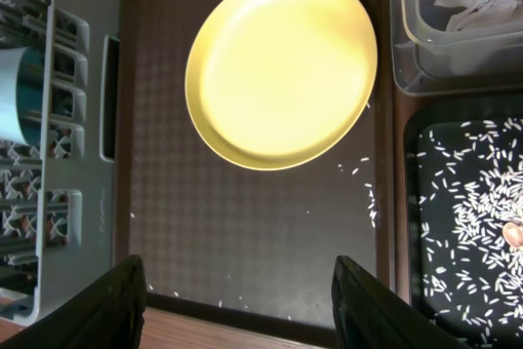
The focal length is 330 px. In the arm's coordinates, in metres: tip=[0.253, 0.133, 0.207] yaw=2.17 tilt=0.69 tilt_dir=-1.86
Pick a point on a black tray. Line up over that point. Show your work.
Black tray: at (439, 119)
Spot straight below the gripper: (351, 223)
Gap right in the image ~ 0.068 m
Gap up in the image ~ 0.085 m
Image right, in the arm's axes = (cos(yaw), sin(yaw)) = (cos(2.17), sin(2.17)) = (-0.564, 0.826)
Image up, in the arm's axes = (-sin(yaw), cos(yaw)) = (-0.826, -0.564)
Move = gap right * image right + gap up * image up = 0.068 * (-0.564, 0.826) + 0.085 * (-0.826, -0.564) = (-0.109, 0.008) m
Target = tip + move = (0.253, 0.133) + (-0.109, 0.008) = (0.144, 0.141) m
Length of the move = sqrt((-0.109)**2 + 0.008**2) = 0.109 m
Lined up before the move (within 0.02 m)? 0.109 >= 0.02, so no
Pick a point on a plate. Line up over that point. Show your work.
Plate: at (282, 68)
Spot straight below the gripper: (351, 223)
Gap right in the image ~ -0.061 m
Gap up in the image ~ 0.147 m
Image right, in the arm's axes = (cos(yaw), sin(yaw)) = (cos(2.17), sin(2.17)) = (-0.564, 0.826)
Image up, in the arm's axes = (-sin(yaw), cos(yaw)) = (-0.826, -0.564)
Move = gap right * image right + gap up * image up = -0.061 * (-0.564, 0.826) + 0.147 * (-0.826, -0.564) = (-0.087, -0.133) m
Target = tip + move = (0.253, 0.133) + (-0.087, -0.133) = (0.166, 0.000) m
Length of the move = sqrt((-0.087)**2 + (-0.133)**2) = 0.159 m
Lined up before the move (within 0.02 m)? 0.159 >= 0.02, so no
